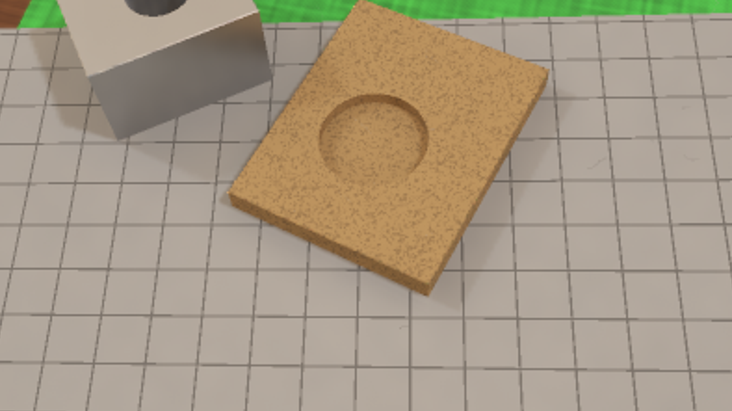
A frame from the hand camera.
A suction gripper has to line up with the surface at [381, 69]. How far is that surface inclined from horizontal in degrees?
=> about 0 degrees
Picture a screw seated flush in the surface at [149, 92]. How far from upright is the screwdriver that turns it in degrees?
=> about 90 degrees
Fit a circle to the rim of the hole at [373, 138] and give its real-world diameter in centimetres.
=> about 5 cm
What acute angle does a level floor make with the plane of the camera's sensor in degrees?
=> about 30 degrees
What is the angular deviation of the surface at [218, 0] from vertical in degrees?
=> about 90 degrees
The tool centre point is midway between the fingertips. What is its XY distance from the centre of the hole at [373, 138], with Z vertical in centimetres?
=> about 19 cm
